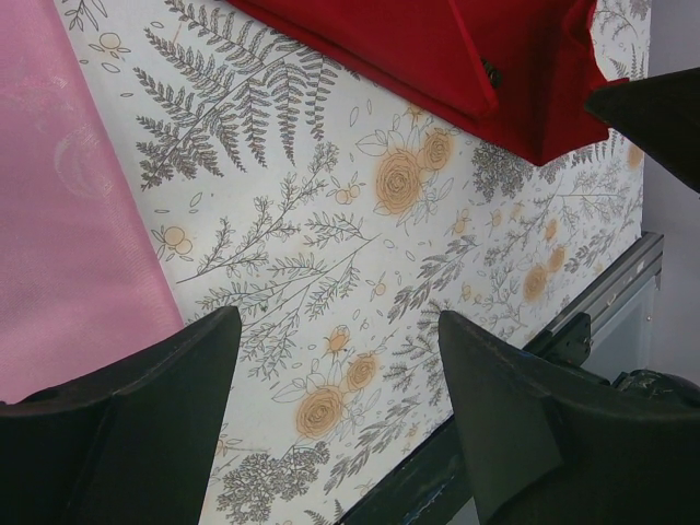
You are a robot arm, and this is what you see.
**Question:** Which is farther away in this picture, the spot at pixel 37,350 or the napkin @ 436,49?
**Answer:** napkin @ 436,49

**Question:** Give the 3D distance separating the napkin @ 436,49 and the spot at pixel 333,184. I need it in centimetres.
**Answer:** 10.5

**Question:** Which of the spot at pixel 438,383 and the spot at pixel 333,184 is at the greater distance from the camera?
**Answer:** spot at pixel 438,383

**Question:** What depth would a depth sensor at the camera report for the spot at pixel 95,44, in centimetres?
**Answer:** 18.2

